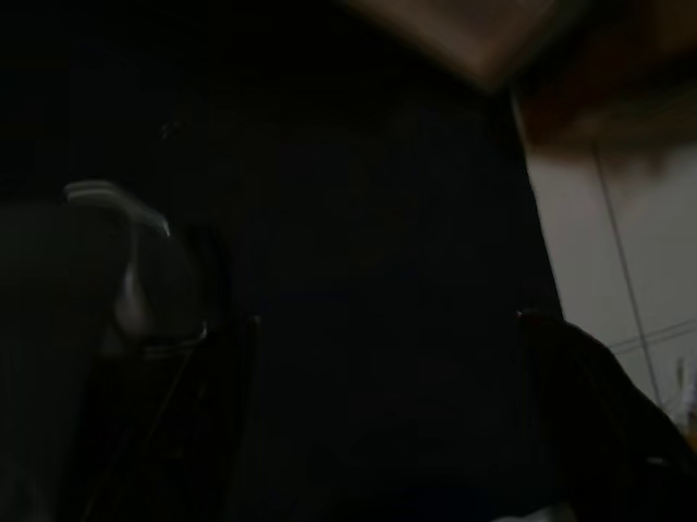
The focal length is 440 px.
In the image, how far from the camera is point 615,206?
0.64 m

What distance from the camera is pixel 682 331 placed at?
67.5cm

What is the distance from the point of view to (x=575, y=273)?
0.63m

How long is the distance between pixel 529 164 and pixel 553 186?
48 millimetres

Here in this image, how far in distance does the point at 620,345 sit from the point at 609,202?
213 mm

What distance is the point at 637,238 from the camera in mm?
652

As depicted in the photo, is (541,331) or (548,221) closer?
(541,331)

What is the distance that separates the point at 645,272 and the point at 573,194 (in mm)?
169

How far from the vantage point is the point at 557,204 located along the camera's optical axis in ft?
2.04

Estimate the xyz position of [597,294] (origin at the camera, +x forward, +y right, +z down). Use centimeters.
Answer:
(64.1, 36.3, 5.7)

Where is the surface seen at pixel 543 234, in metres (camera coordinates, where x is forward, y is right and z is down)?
(0.615, 0.273, -0.029)

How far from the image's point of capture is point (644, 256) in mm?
656

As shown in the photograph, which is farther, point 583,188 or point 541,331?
point 583,188

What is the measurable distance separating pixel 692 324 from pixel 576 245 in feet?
0.80

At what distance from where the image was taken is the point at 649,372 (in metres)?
0.66

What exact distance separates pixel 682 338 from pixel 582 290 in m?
0.19

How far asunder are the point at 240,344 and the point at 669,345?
2.548 feet

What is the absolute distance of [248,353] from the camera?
0.317 ft

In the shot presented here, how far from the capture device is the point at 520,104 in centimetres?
58.6

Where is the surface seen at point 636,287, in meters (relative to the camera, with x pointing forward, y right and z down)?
(0.654, 0.429, 0.049)
